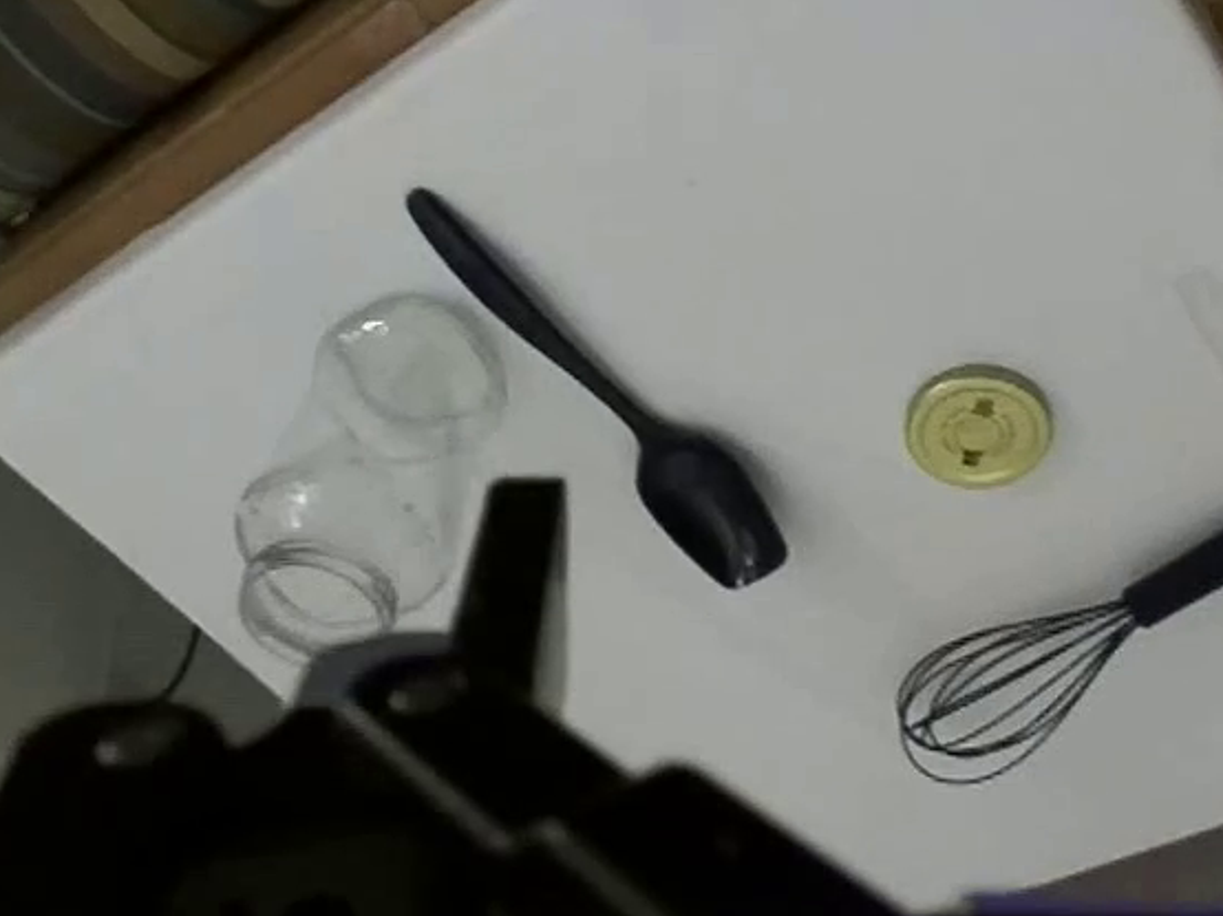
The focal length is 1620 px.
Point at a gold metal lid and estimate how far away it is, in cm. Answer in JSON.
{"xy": [976, 422], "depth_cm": 75.3}
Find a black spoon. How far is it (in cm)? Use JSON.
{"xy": [703, 499], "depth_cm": 77.2}
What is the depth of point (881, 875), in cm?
97.0
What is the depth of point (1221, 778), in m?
0.887
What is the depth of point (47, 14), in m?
0.732
